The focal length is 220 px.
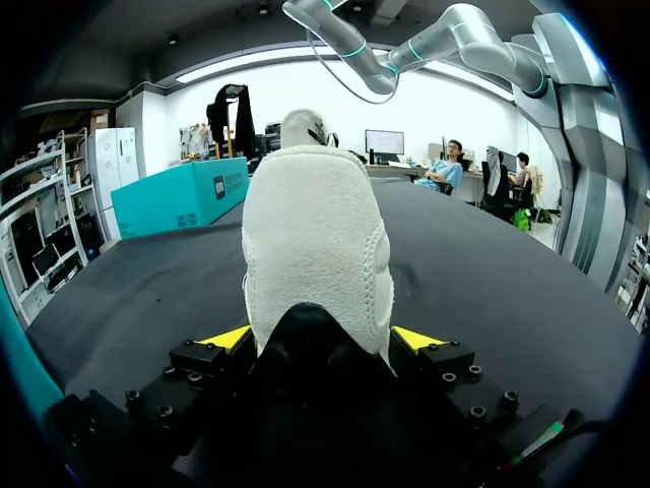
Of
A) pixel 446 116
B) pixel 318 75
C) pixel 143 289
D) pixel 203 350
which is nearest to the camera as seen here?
pixel 203 350

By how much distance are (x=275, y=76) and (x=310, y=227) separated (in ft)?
11.665

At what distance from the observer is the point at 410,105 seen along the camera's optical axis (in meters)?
2.625

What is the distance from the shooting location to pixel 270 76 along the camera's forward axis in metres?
2.398

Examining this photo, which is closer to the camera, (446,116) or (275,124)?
(275,124)

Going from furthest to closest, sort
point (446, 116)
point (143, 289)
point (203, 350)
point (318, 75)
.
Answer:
point (446, 116)
point (318, 75)
point (143, 289)
point (203, 350)

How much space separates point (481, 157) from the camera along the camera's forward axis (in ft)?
9.533

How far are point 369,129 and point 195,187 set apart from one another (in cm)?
310.0

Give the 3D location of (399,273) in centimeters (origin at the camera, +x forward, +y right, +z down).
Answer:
(21.1, 7.9, 2.6)

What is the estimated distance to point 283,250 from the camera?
0.247 ft

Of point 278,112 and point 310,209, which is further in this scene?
point 278,112

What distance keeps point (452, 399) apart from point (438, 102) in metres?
4.007

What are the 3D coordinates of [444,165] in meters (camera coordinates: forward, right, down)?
(2.113, 1.432, -0.993)

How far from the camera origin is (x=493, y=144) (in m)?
2.773

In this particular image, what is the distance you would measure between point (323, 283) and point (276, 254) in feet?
0.064

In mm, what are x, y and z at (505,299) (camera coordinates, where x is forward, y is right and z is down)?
(148, 177, 49)

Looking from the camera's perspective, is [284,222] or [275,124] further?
[275,124]

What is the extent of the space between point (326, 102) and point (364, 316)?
10.994ft

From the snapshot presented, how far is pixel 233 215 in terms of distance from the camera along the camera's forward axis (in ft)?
1.575

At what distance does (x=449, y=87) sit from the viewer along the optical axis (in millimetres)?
2423

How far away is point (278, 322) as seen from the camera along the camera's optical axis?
72mm

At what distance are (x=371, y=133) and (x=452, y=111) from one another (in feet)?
5.436

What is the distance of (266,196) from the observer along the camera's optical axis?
7.7 cm
